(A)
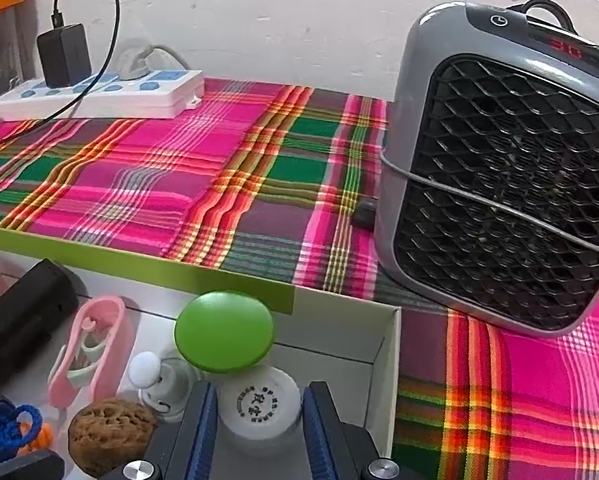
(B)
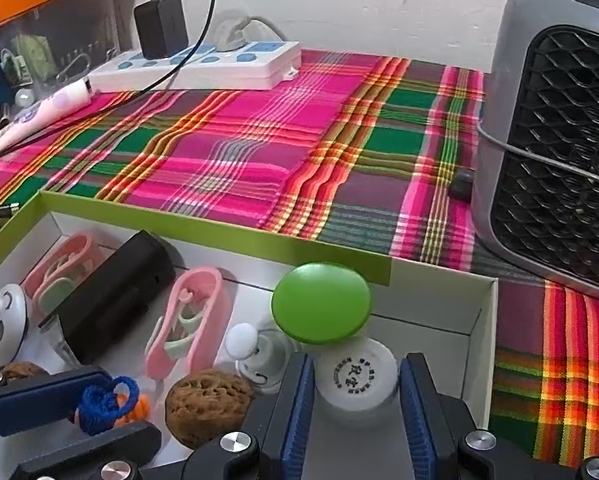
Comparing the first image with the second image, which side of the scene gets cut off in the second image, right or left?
right
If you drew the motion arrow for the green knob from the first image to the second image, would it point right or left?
right
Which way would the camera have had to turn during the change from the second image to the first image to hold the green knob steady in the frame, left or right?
left
